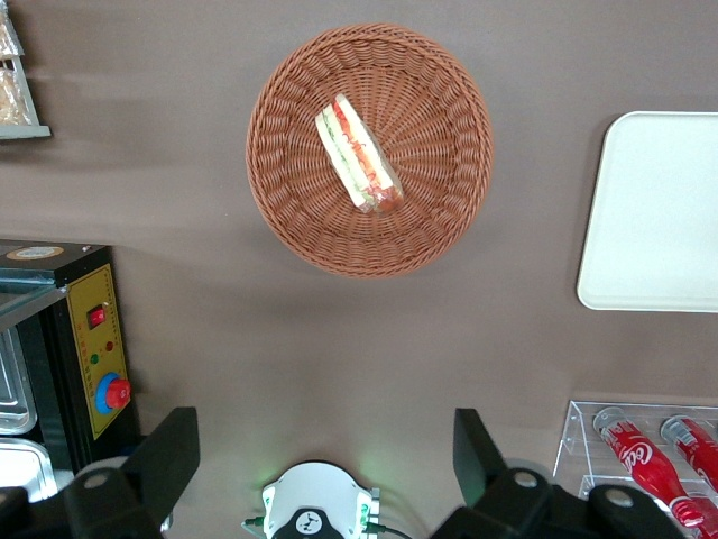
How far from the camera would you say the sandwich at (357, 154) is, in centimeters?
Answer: About 47.3 centimeters.
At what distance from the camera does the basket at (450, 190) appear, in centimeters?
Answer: About 55.6 centimeters.
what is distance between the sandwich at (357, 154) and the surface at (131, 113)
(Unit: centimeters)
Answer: About 31.5 centimeters.
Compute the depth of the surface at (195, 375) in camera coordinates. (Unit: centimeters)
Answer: About 68.8 centimeters.
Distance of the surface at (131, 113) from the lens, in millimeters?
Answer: About 559 millimeters.
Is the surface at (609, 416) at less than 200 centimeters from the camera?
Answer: Yes.
